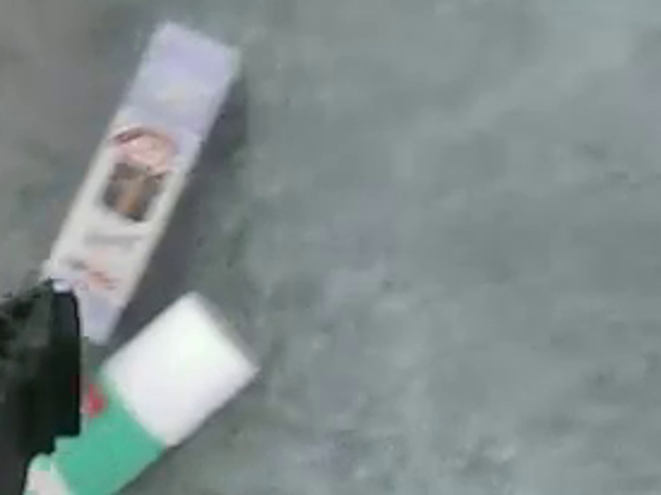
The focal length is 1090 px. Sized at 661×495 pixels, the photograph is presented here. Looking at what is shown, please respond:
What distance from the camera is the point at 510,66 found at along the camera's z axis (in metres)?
0.209

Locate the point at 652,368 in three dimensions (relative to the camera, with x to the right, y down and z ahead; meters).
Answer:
(0.057, 0.021, 0.212)

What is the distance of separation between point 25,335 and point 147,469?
0.325 feet

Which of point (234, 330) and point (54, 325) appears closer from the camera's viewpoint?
point (54, 325)

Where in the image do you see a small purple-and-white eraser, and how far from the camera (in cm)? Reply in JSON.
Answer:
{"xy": [145, 171], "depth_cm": 19.8}

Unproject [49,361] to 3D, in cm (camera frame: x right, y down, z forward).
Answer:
(-3.1, 1.3, 11.9)

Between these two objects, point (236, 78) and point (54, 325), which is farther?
point (236, 78)

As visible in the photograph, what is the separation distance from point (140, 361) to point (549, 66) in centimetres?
9.4

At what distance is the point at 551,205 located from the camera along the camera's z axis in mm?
211

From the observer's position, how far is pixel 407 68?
8.24 inches

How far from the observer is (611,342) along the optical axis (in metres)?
0.212

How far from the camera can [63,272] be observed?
7.90 inches

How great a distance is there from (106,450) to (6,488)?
0.314 ft

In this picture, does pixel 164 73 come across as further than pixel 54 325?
Yes

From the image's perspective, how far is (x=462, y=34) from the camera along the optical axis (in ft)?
0.686

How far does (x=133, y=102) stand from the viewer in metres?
0.195

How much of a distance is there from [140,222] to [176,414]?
37 millimetres

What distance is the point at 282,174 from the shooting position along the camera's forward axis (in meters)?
0.210

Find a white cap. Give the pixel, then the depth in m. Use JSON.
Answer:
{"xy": [183, 361], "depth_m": 0.203}
